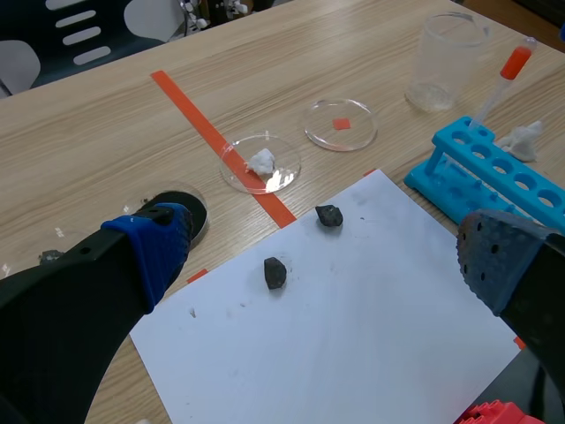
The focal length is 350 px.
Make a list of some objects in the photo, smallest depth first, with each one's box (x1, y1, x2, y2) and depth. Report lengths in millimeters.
- red plastic part: [501, 46, 532, 80], 243 mm
- white paper sheet: [132, 171, 518, 424], 295 mm
- black rock: [38, 250, 64, 265], 295 mm
- black rock: [264, 257, 287, 290], 299 mm
- clear petri dish: [0, 227, 87, 279], 329 mm
- black rock: [315, 205, 343, 227], 336 mm
- clear petri dish: [117, 181, 209, 250], 365 mm
- blue test tube rack: [404, 117, 565, 234], 374 mm
- white cotton ball: [246, 148, 275, 176], 378 mm
- clear plastic beaker: [405, 12, 489, 111], 382 mm
- white cotton ball: [495, 121, 543, 162], 387 mm
- clear petri dish: [220, 132, 301, 194], 398 mm
- clear petri dish: [304, 99, 378, 152], 438 mm
- dark green chair: [0, 0, 162, 87], 836 mm

